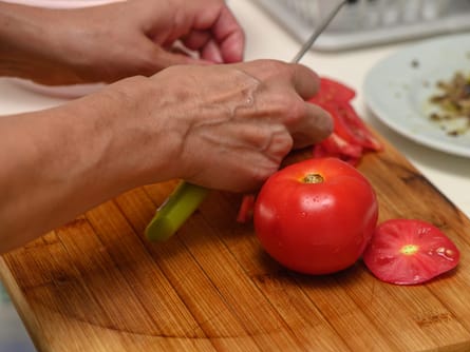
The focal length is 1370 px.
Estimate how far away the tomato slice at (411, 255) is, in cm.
89.0
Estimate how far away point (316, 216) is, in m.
0.859
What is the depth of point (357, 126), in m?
1.031
